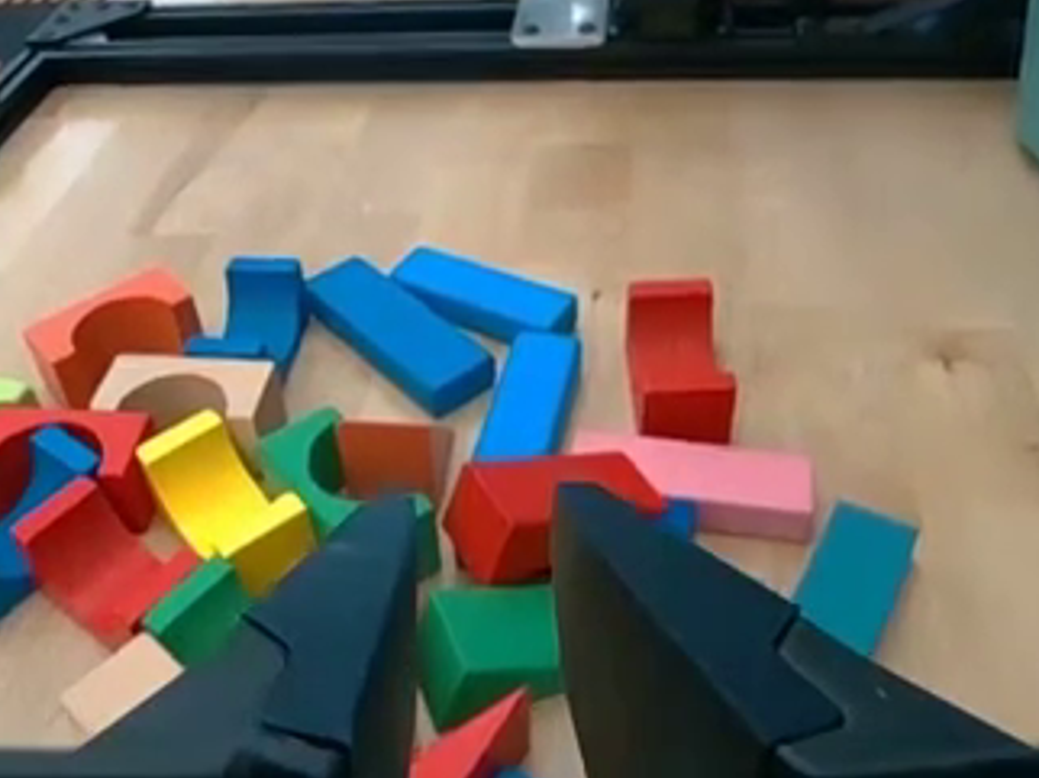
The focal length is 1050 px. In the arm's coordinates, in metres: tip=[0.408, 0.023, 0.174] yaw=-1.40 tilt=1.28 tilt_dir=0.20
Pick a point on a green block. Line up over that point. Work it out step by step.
Green block: at (195, 618)
Spot straight below the gripper: below the picture
Error right in the picture ~ -0.080 m
Error up in the picture ~ 0.119 m
Picture right, in the arm's axes = (cos(yaw), sin(yaw)) = (cos(-1.40), sin(-1.40)) = (0.170, -0.985)
Picture up, in the arm's axes = (-sin(yaw), cos(yaw)) = (0.985, 0.170)
Move = error right * picture right + error up * picture up = -0.080 * (0.170, -0.985) + 0.119 * (0.985, 0.170) = (0.104, 0.099) m
Goal = tip + move = (0.408, 0.023) + (0.104, 0.099) = (0.512, 0.122) m
Length of the move = sqrt(0.104**2 + 0.099**2) = 0.144 m
Lined up before moving (within 0.02 m)? 0.144 >= 0.02, so no
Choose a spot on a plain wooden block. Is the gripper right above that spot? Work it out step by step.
Plain wooden block: at (130, 666)
Spot straight below the gripper: below the picture
Error right in the picture ~ -0.093 m
Error up in the picture ~ 0.100 m
Picture right, in the arm's axes = (cos(yaw), sin(yaw)) = (cos(-1.40), sin(-1.40)) = (0.170, -0.985)
Picture up, in the arm's axes = (-sin(yaw), cos(yaw)) = (0.985, 0.170)
Move = error right * picture right + error up * picture up = -0.093 * (0.170, -0.985) + 0.100 * (0.985, 0.170) = (0.083, 0.109) m
Goal = tip + move = (0.408, 0.023) + (0.083, 0.109) = (0.491, 0.132) m
Length of the move = sqrt(0.083**2 + 0.109**2) = 0.137 m
Lined up (within 0.02 m)? 0.137 >= 0.02, so no
